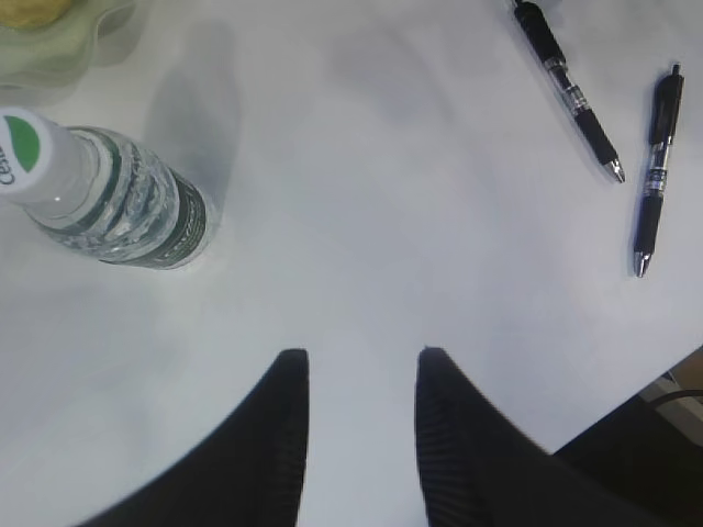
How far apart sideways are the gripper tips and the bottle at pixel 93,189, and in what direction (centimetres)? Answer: left by 11.0
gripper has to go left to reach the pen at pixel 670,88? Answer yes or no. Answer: No
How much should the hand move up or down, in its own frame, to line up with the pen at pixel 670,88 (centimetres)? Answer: up by 3.9
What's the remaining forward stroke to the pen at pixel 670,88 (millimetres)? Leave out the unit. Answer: 282
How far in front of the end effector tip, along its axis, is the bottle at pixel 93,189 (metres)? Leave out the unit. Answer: 0.116
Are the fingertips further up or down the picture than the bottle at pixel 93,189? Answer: Down
